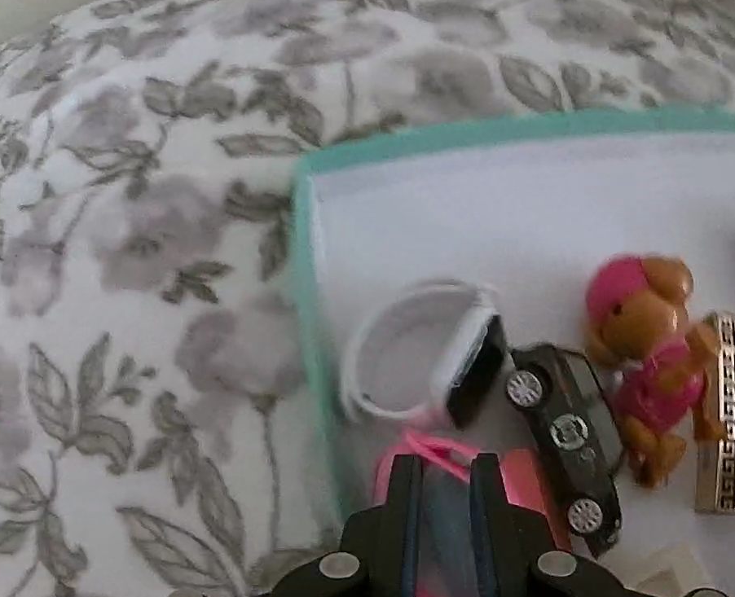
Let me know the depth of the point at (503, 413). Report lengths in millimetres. Looking through the camera, the point at (503, 413) is about 172 mm away.
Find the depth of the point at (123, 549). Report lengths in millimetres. The camera sees the point at (123, 549) at a depth of 170 mm.
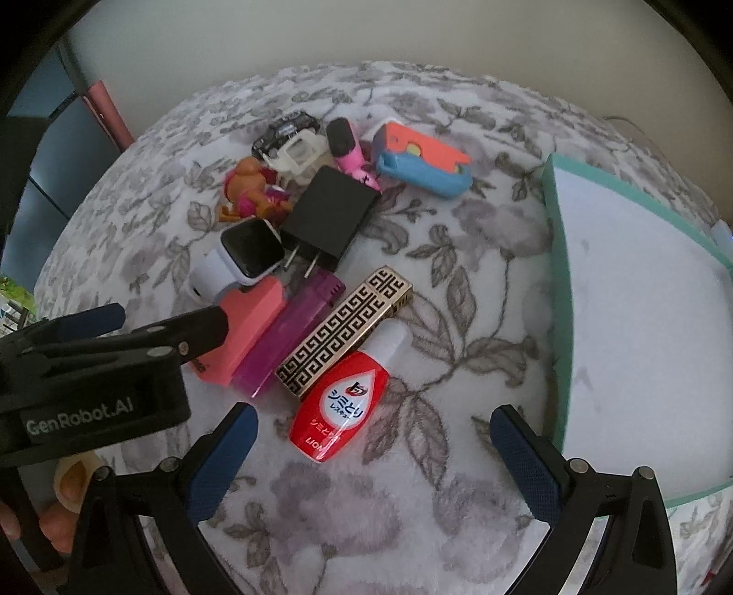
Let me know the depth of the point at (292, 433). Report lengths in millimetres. Looking through the camera, the point at (292, 433) is about 114 mm away.
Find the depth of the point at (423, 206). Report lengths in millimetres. The camera sees the point at (423, 206) at a depth of 178 mm.
